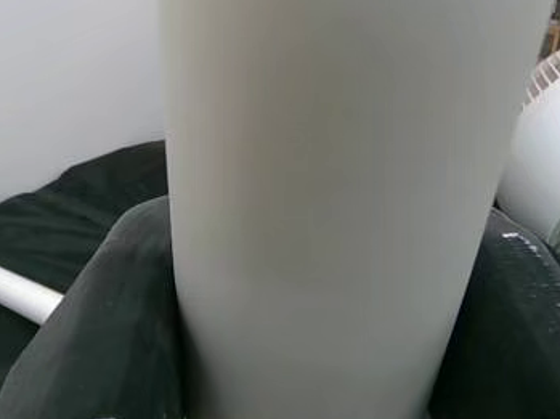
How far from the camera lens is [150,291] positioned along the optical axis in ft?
0.220

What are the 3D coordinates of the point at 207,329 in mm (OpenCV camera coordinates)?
(-8, 13, 68)

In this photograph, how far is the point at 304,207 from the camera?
5.7 cm

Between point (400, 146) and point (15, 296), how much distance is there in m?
0.543

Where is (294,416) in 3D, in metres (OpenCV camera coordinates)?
(0.001, 0.022, 0.071)

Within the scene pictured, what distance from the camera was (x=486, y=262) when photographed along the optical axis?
0.072 m

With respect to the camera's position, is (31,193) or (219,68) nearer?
(219,68)

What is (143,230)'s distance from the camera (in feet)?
0.246

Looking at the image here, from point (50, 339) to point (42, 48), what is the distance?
0.590 meters

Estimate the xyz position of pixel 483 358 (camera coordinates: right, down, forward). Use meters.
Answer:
(0.021, 0.015, 0.068)

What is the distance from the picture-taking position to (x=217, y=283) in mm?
64

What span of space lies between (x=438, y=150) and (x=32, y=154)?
2.053ft

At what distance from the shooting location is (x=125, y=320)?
0.062 metres

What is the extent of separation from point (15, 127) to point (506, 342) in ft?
1.977

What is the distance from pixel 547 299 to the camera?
0.219ft

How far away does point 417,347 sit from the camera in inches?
2.70

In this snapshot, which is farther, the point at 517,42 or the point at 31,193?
the point at 31,193

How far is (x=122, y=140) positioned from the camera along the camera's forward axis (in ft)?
2.383

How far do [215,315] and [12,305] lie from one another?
0.527 metres
